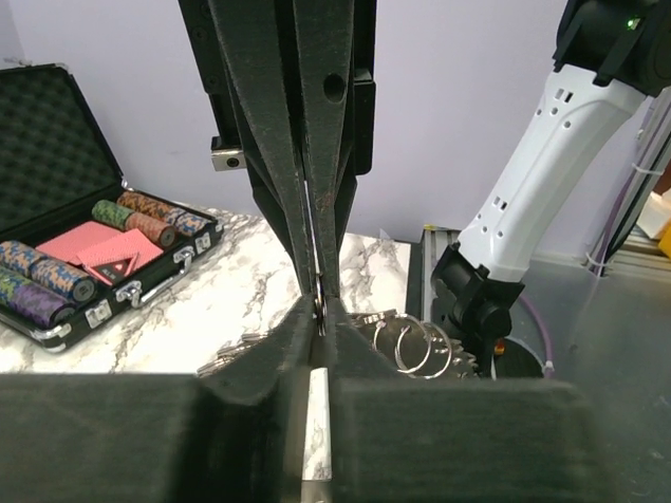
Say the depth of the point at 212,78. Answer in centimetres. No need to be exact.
16 cm
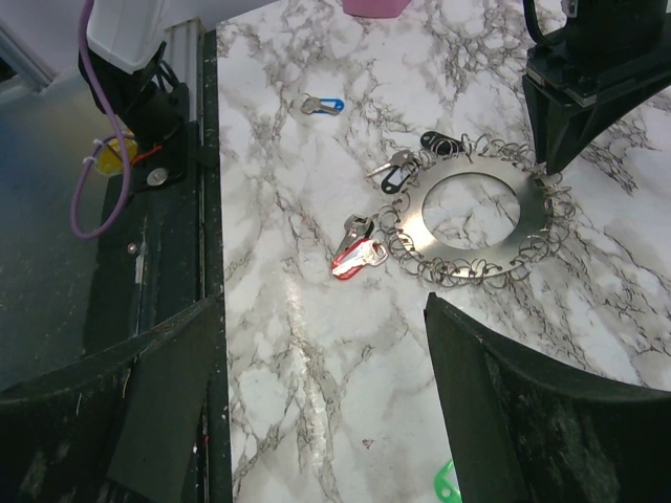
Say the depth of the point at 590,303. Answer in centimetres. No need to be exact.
31 cm
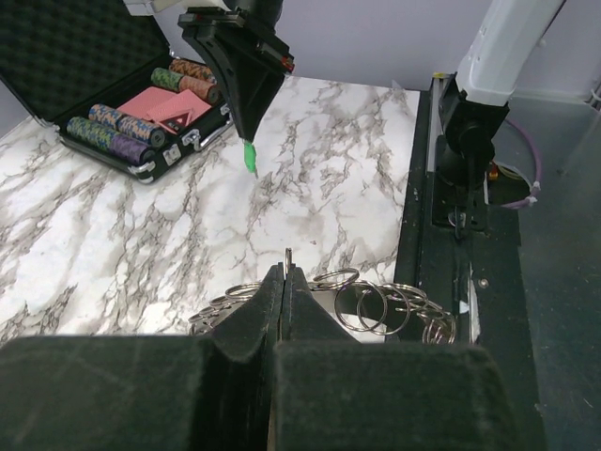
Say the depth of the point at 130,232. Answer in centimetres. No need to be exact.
50 cm
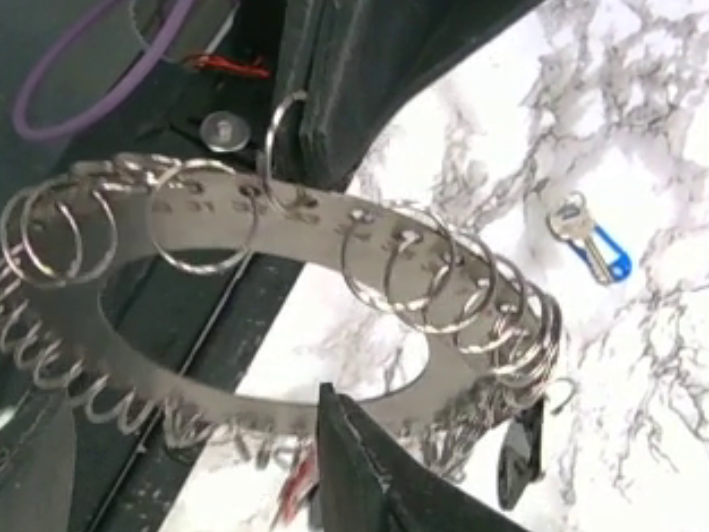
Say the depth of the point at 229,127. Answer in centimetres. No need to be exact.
53 cm
